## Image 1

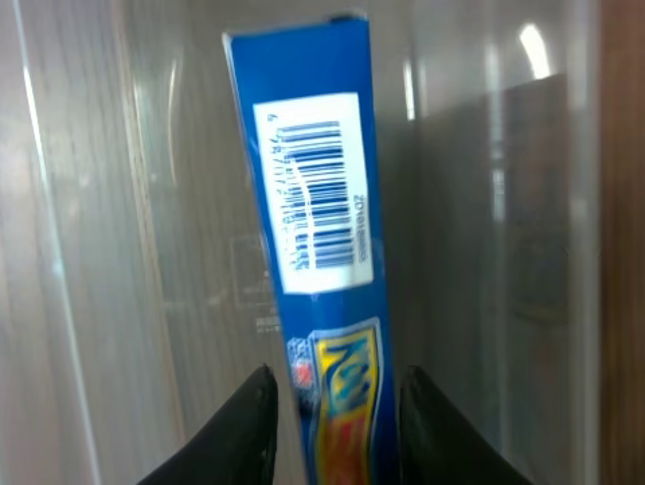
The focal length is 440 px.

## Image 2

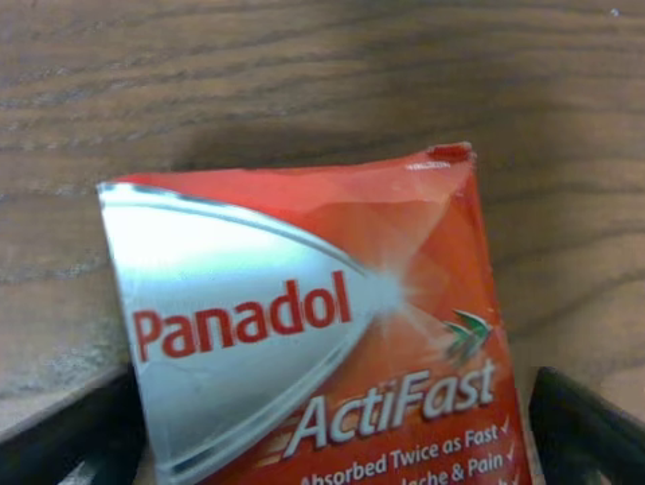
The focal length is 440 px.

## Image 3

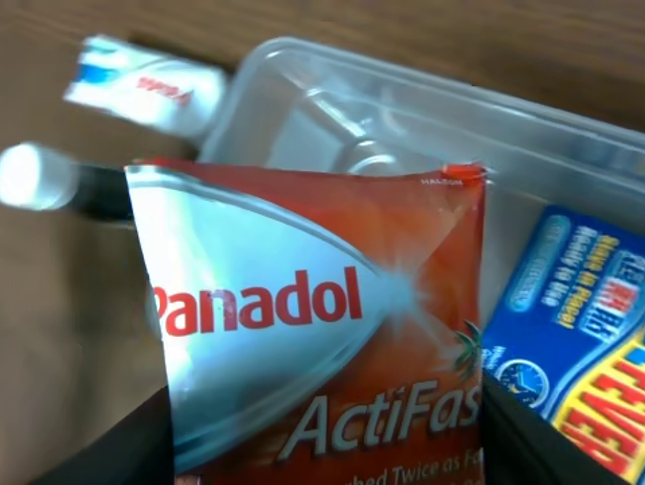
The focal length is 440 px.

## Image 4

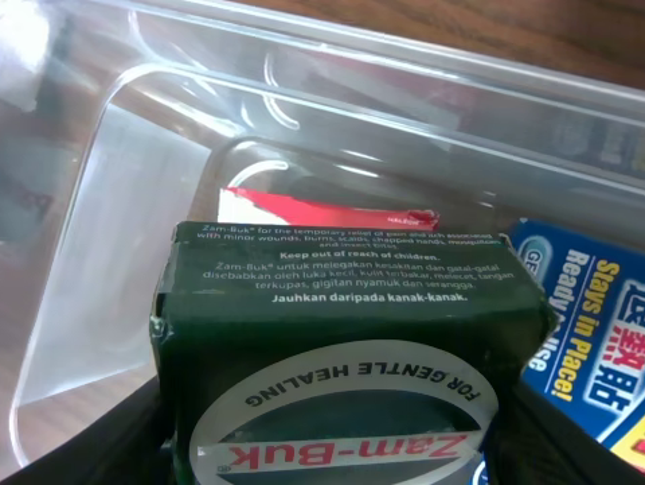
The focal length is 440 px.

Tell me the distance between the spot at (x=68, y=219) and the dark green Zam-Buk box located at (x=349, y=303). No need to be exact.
About 179 millimetres

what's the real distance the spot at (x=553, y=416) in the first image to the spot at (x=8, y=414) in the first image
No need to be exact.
About 247 millimetres

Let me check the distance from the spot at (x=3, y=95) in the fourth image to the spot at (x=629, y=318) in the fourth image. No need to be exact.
About 272 millimetres

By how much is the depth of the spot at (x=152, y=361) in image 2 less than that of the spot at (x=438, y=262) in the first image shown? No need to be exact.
127 millimetres

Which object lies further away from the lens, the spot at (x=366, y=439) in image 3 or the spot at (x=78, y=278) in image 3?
The spot at (x=78, y=278) in image 3

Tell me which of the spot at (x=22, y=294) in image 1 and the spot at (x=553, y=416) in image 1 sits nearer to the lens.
The spot at (x=22, y=294) in image 1

